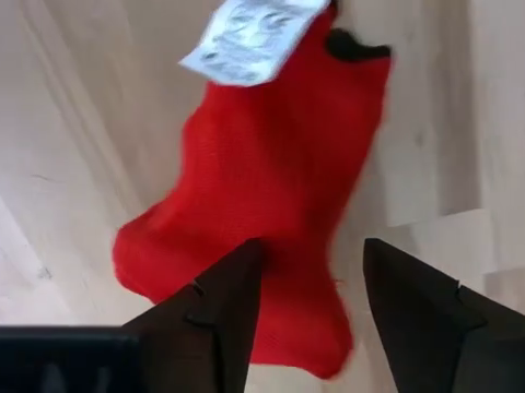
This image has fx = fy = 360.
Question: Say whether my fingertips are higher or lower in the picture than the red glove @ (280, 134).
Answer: lower

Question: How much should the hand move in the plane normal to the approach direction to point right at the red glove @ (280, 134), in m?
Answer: left by 0.01 metres, then up by 0.04 metres

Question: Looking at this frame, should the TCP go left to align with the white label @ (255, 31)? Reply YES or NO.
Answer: YES

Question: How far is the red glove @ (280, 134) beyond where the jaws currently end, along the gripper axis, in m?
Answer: 0.02 metres

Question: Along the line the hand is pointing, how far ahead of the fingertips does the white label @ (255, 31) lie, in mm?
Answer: 14 millimetres

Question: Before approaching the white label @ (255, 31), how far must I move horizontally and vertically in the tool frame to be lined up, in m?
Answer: left by 0.02 metres, then up by 0.07 metres

